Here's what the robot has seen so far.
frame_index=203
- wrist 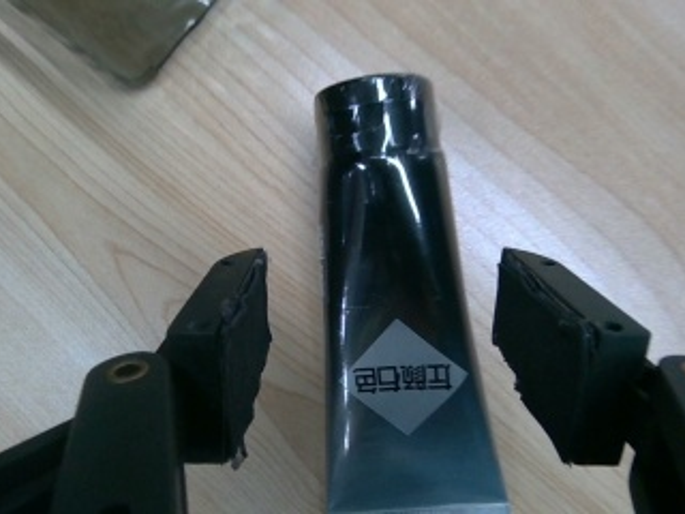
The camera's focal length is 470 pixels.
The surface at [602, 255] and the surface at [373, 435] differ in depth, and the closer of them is the surface at [373, 435].
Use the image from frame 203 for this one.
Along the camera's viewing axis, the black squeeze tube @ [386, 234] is 13 centimeters out.
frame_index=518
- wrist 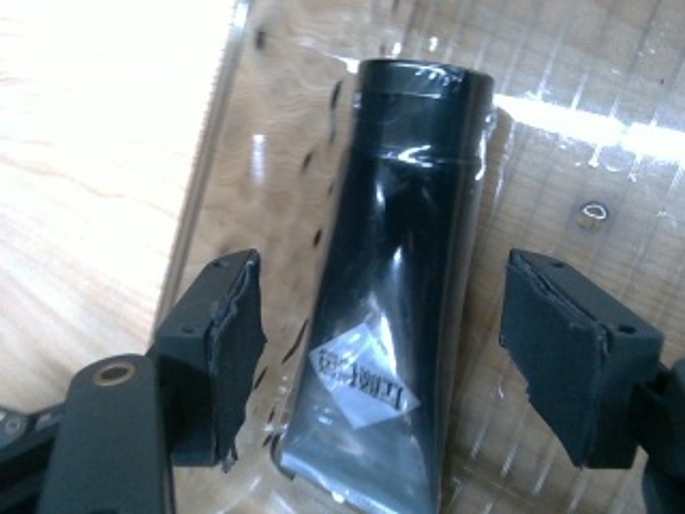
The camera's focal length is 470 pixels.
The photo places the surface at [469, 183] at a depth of 13 centimeters.
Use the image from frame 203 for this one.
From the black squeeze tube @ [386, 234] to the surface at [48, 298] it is 13 centimeters.
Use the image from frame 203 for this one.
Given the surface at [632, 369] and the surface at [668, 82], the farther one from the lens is the surface at [668, 82].
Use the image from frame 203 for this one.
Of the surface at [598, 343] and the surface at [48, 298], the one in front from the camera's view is the surface at [598, 343].
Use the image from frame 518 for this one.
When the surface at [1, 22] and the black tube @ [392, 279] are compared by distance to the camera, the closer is the black tube @ [392, 279].
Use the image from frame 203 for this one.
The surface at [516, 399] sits 16 centimeters from the camera.
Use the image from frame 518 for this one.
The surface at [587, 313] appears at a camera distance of 7 centimeters.
